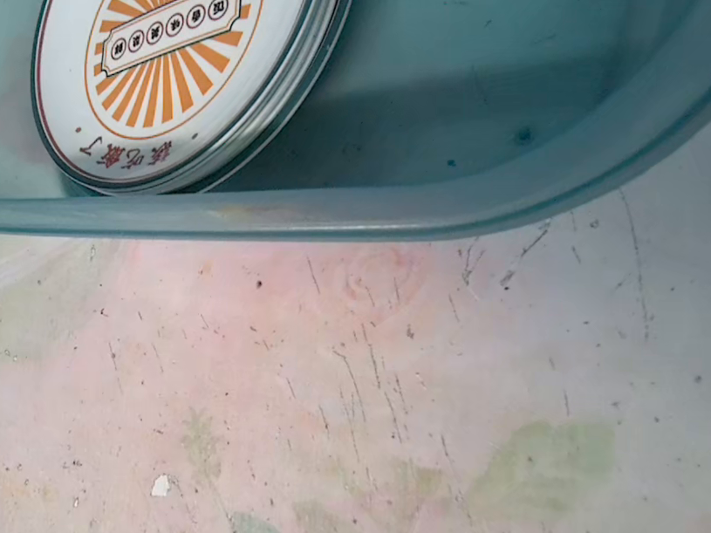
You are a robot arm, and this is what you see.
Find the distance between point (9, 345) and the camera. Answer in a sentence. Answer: It's about 33.5cm away.
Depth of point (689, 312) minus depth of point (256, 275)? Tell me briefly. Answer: Roughly -5.7cm.
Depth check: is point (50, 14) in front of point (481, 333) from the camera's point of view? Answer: Nope.
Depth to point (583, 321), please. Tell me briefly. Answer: 23.7cm, roughly.
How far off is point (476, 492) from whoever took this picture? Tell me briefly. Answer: 23.2cm or so.
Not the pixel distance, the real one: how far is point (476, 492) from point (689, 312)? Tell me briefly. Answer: Around 8.8cm.
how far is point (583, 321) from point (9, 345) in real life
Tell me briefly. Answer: Looks like 31.3cm.
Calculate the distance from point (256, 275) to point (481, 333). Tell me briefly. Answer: Somewhere around 10.3cm.
